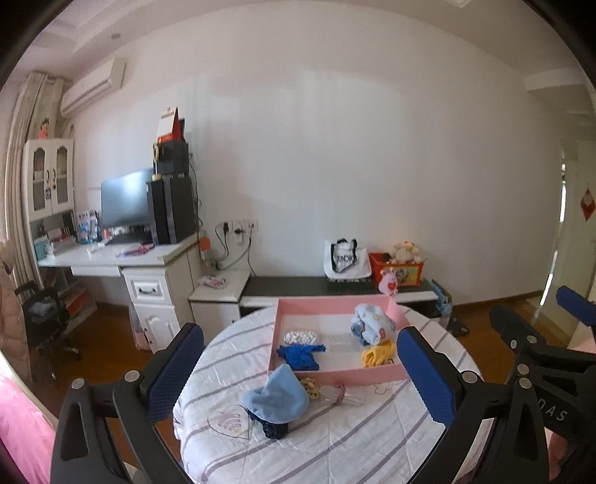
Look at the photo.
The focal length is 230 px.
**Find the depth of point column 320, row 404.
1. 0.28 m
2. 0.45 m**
2

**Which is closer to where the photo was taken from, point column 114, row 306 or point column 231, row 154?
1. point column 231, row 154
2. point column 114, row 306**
1

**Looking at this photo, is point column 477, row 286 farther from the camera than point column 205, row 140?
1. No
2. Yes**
2

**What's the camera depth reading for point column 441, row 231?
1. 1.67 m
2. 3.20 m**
1

